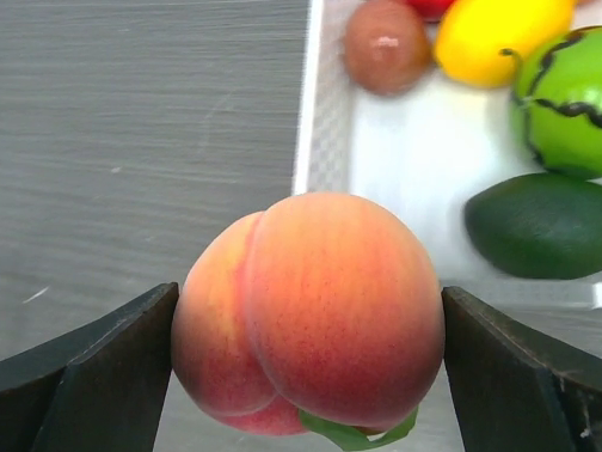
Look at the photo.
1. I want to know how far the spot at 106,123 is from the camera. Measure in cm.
42.4 cm, roughly.
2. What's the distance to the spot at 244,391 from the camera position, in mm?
114 mm from the camera.
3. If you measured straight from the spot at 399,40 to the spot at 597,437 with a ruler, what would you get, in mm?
Around 281 mm, point to point.
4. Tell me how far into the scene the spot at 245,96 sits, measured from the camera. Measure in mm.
That's 388 mm.
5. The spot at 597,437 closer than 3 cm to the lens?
No
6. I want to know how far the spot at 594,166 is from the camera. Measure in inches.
Maybe 9.6 in.
